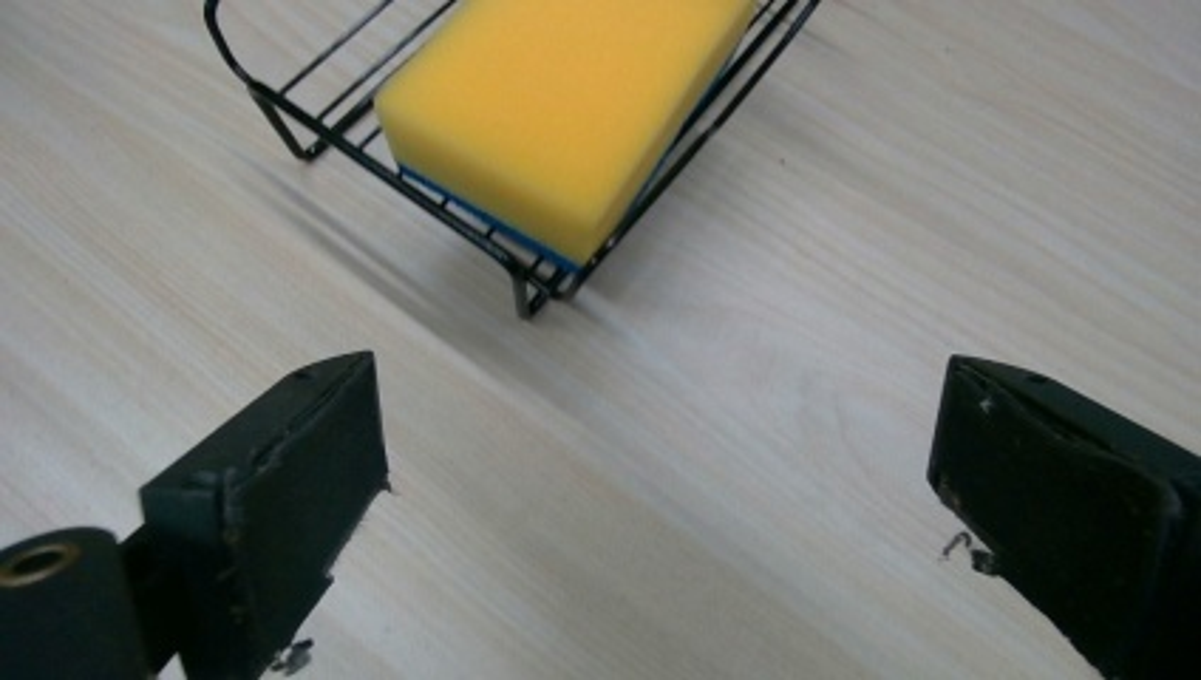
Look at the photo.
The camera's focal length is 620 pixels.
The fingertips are 95 mm off the work surface.
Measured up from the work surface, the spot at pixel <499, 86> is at 68 mm.
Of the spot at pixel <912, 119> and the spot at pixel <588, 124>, the spot at pixel <912, 119> is lower.
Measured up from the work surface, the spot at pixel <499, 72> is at 68 mm.
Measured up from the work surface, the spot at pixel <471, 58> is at 69 mm.
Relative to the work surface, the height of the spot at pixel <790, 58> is 0 mm.
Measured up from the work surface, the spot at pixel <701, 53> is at 67 mm.
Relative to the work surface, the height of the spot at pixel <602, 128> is 68 mm.
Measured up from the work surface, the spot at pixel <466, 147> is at 66 mm.
